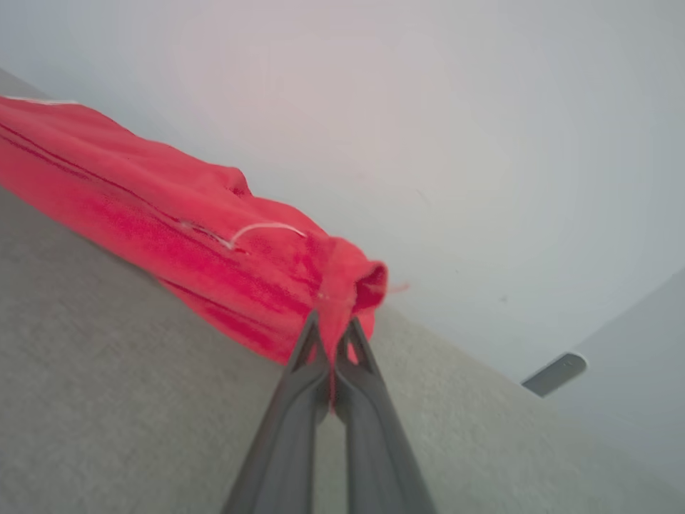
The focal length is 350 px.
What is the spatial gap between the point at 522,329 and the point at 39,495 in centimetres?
45.6

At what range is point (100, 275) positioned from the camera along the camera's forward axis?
213 mm

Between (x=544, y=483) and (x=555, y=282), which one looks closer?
(x=544, y=483)

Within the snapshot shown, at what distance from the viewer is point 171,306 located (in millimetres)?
216

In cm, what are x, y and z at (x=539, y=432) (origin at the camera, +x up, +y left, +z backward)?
(-13.0, -14.6, -26.4)

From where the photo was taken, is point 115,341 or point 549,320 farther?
point 549,320

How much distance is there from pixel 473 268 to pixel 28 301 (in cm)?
39.4

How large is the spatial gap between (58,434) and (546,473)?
11.38 inches

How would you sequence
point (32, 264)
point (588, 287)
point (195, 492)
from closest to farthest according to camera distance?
point (195, 492), point (32, 264), point (588, 287)

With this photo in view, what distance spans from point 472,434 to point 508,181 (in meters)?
0.228

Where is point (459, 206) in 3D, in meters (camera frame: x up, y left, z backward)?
(0.052, -0.121, -0.374)

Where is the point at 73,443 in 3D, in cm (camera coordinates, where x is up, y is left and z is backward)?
(-8.4, 12.1, -15.1)

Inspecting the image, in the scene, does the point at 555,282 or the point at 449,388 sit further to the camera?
the point at 555,282

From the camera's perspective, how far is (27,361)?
165mm

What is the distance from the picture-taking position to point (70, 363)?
172mm

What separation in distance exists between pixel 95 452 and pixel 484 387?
252 mm

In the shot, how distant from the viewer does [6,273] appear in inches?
7.55

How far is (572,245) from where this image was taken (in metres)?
0.353

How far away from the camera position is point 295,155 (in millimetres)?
413

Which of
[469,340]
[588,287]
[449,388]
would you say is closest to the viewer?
[449,388]

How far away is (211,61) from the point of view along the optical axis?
0.383 m

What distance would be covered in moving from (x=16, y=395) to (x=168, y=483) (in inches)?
3.26

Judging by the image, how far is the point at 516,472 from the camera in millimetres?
232
